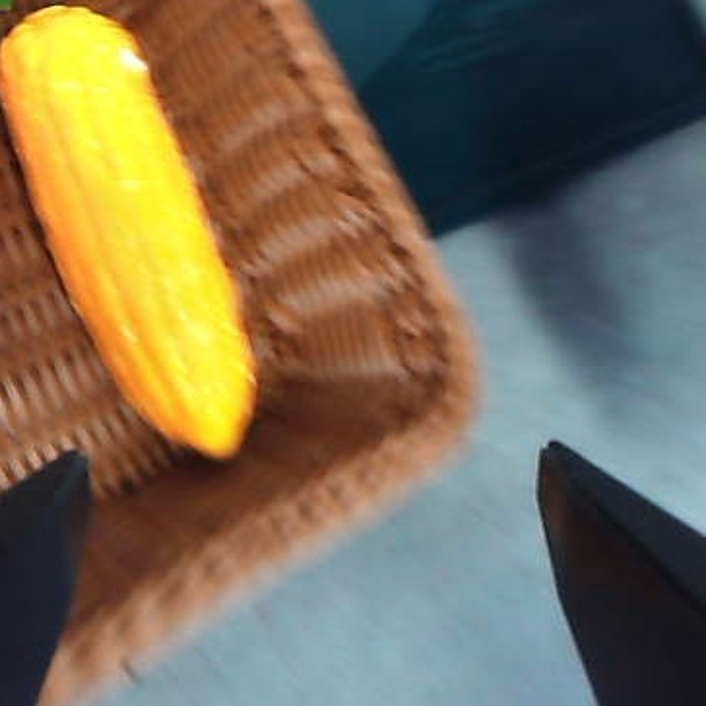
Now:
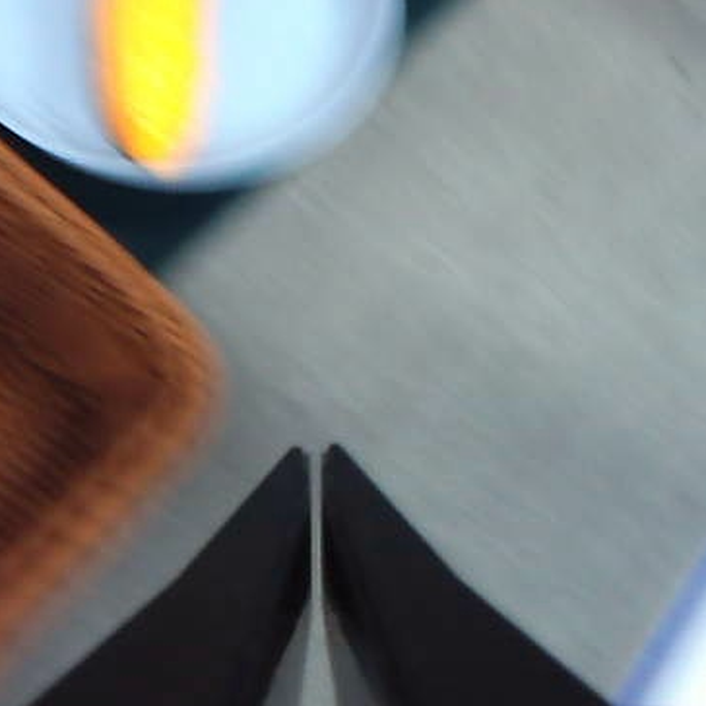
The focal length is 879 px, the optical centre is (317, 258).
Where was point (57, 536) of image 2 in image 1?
[311, 509]
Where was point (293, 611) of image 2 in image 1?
on the gripper
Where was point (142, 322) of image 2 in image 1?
[434, 322]
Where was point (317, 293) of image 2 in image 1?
[518, 347]
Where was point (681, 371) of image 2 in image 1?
out of view
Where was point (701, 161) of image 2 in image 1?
out of view
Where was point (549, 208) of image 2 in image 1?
out of view
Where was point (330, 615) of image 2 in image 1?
on the gripper
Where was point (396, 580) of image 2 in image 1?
on the gripper
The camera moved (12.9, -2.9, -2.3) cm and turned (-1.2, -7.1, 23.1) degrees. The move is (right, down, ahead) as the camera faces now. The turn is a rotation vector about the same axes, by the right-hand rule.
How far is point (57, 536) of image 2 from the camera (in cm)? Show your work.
In image 1: (311, 509)
Lens distortion: small
Corrected for the turn = (311, 509) rotated by (1.2, 7.1, -23.1) degrees = (514, 453)
Shift in x = 514 - 57 = 457 px
Pixels from centre = 514 - 317 = 197 px
Depth = (focal length × move right - pixels from centre × move ahead) / shift = (879 × 12.9 - 197 × (-2.3)) / 457 = (11339.1 - (-453.1)) / 457 = 11792.2 / 457 = 25.8 cm
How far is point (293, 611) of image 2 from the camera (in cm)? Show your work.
In image 1: it moves with the camera, so can't triangulate
Depth by eye ≈ 10.1 cm
